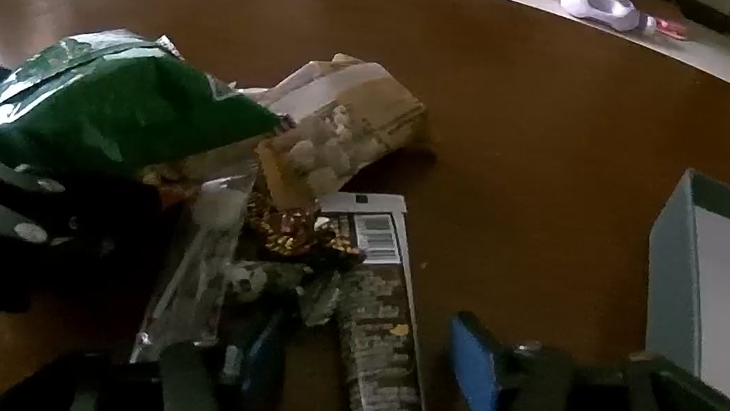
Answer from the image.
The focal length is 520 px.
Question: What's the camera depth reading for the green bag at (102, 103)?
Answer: It's roughly 5.6 inches from the lens.

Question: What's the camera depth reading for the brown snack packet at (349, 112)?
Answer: It's roughly 7.8 inches from the lens.

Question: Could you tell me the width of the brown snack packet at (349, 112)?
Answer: Just about 1.8 inches.

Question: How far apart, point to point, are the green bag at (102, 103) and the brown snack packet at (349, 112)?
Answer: It comes to 3.6 inches.

